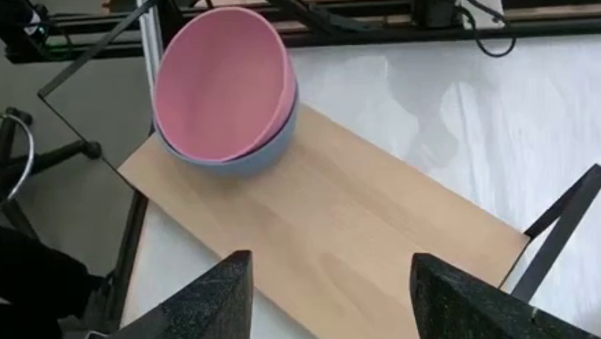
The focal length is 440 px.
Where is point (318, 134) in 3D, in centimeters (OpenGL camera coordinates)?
(2.1, 3.9, -50.3)

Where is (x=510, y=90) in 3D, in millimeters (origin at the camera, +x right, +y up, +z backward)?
(260, 97, -556)

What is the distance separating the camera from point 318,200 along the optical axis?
0.46 m

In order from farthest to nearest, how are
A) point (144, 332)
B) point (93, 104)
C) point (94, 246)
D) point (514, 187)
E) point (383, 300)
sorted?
point (93, 104), point (94, 246), point (514, 187), point (383, 300), point (144, 332)

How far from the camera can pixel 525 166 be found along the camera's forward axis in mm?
505

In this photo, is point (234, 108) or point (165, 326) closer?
point (165, 326)

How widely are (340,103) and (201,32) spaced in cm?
21.1

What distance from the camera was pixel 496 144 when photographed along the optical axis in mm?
523

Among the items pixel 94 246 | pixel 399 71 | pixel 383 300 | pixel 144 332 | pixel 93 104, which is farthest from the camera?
pixel 93 104

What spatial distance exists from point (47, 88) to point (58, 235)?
1.35 metres

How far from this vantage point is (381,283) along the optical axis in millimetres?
412

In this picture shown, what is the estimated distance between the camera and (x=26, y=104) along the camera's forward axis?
6.265ft

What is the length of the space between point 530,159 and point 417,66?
0.19 meters

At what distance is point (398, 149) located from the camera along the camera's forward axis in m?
0.54

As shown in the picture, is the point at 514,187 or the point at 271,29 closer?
the point at 271,29

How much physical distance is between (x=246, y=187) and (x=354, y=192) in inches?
4.62

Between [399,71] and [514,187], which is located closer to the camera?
[514,187]

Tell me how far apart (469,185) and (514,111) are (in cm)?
11.8

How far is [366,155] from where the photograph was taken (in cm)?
48.1

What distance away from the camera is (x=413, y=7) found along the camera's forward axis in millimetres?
613

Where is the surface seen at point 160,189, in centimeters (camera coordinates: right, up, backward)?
(-15.9, -2.3, -49.5)

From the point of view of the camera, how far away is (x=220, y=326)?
0.07 m

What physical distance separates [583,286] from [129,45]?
0.66 metres
